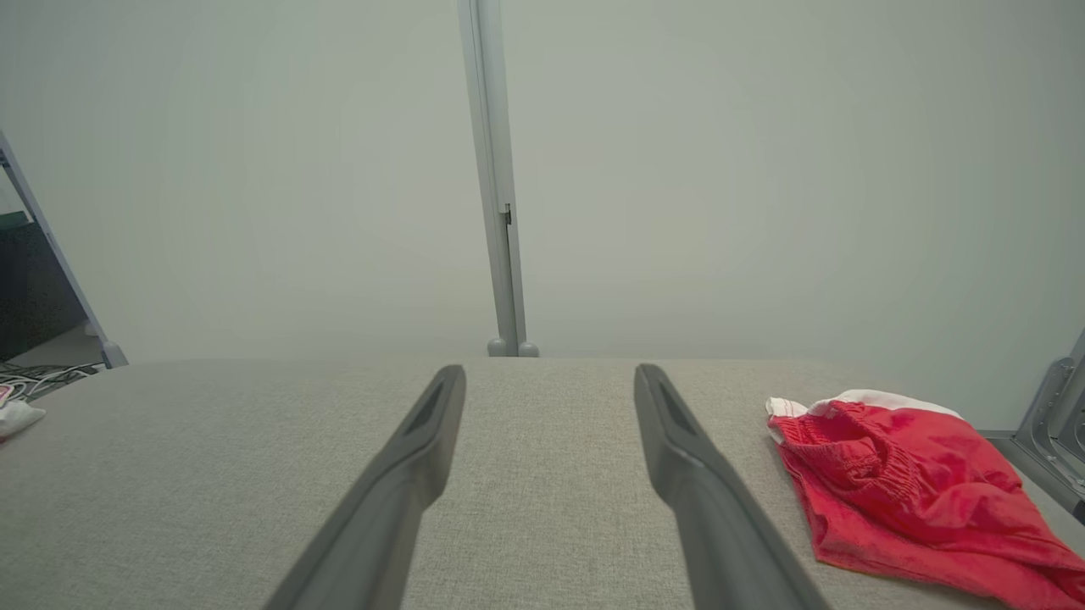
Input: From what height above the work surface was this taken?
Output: Approx. 223mm
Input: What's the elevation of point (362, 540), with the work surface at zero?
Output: Approx. 172mm
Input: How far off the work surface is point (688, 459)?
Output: Approx. 167mm
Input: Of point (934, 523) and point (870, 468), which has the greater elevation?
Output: Point (870, 468)
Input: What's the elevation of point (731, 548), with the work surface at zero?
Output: Approx. 165mm
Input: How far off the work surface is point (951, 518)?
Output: Approx. 20mm
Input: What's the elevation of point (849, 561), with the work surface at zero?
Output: Approx. 0mm
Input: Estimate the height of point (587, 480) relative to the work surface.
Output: Approx. 0mm
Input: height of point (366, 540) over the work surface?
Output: Approx. 171mm
